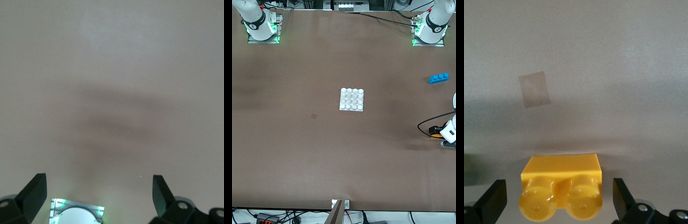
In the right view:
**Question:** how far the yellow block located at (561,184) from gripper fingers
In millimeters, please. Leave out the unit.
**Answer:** 29

